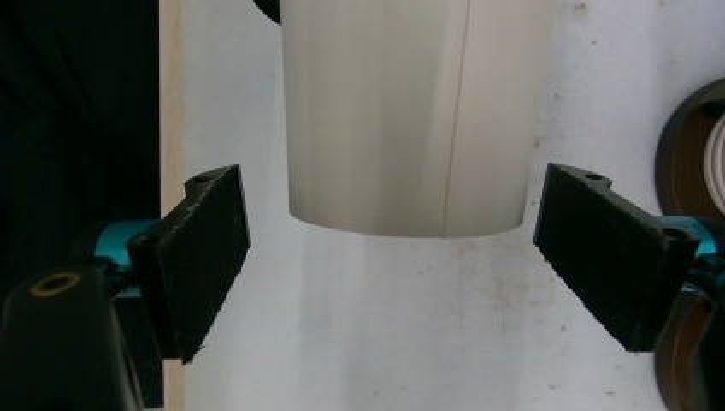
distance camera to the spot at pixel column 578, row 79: 20 centimeters
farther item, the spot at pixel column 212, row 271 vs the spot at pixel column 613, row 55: the spot at pixel column 613, row 55
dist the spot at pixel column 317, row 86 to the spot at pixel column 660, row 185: 21 centimeters
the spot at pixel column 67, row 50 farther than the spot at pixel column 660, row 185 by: 9 centimeters
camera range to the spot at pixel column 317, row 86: 8 centimeters
